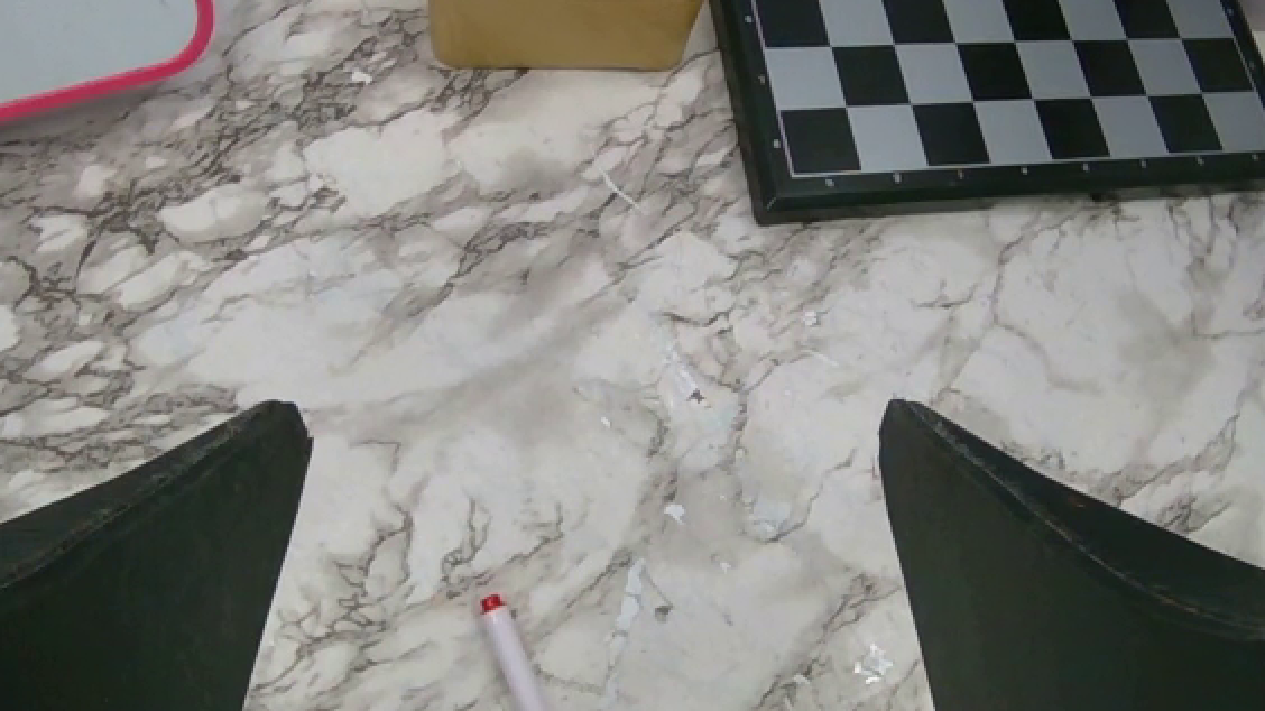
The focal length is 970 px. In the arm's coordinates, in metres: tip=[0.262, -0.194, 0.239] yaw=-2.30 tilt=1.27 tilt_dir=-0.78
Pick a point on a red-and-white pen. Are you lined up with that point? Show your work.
Red-and-white pen: pixel (505, 640)
Spot straight below the gripper: (503, 586)
Gap right in the image ≈ 0.002 m
Gap up in the image ≈ -0.019 m
Image right, in the arm's axes = (cos(yaw), sin(yaw)) = (cos(-2.30), sin(-2.30)) = (-0.666, -0.746)
Image up, in the arm's axes = (-sin(yaw), cos(yaw)) = (0.746, -0.666)
Move = gap right × image right + gap up × image up = 0.002 × (-0.666, -0.746) + (-0.019) × (0.746, -0.666) = (-0.016, 0.011) m
New position = tip + move = (0.262, -0.194) + (-0.016, 0.011) = (0.246, -0.183) m
Length of the move = √((-0.016)² + 0.011²) = 0.019 m
Lined up (within 0.02 m)? 0.019 < 0.02, so yes
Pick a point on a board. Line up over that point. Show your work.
Board: pixel (988, 45)
Spot straight below the gripper: (503, 586)
Gap right in the image ≈ 0.214 m
Gap up in the image ≈ 0.247 m
Image right, in the arm's axes = (cos(yaw), sin(yaw)) = (cos(-2.30), sin(-2.30)) = (-0.666, -0.746)
Image up, in the arm's axes = (-sin(yaw), cos(yaw)) = (0.746, -0.666)
Move = gap right × image right + gap up × image up = 0.214 × (-0.666, -0.746) + 0.247 × (0.746, -0.666) = (0.042, -0.324) m
New position = tip + move = (0.262, -0.194) + (0.042, -0.324) = (0.304, -0.518) m
Length of the move = √(0.042² + (-0.324)²) = 0.327 m
Already lined up (within 0.02 m)? 0.327 ≥ 0.02, so no
